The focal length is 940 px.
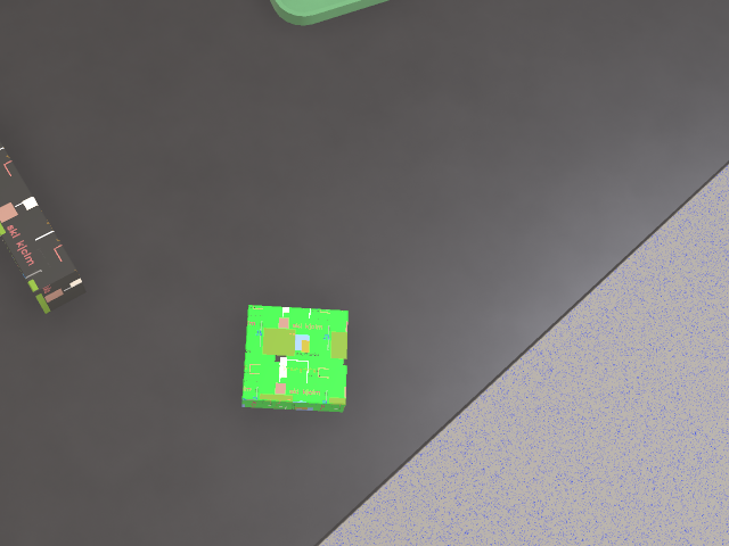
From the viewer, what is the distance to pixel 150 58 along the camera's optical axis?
86.1cm

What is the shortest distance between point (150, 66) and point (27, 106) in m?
0.116

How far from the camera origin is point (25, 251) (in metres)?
0.723

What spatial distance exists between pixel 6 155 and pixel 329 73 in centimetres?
30.1

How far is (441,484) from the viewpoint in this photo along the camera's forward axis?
1401 mm

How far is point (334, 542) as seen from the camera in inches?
53.14

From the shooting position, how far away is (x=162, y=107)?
2.766 ft

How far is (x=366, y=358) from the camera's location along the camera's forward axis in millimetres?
778

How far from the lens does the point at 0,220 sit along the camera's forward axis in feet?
2.396

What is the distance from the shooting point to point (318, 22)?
898 mm

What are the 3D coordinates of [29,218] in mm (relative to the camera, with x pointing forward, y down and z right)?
(734, -43, -265)

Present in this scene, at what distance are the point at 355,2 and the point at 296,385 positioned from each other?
383 millimetres

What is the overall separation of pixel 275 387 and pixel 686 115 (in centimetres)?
47.8

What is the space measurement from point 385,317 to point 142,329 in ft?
0.660

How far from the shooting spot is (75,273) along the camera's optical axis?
0.727 m

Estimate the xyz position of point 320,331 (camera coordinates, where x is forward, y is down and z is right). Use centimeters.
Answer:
(75.5, 4.7, -3.5)

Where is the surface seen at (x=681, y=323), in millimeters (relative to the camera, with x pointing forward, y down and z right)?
(1548, 82, 512)
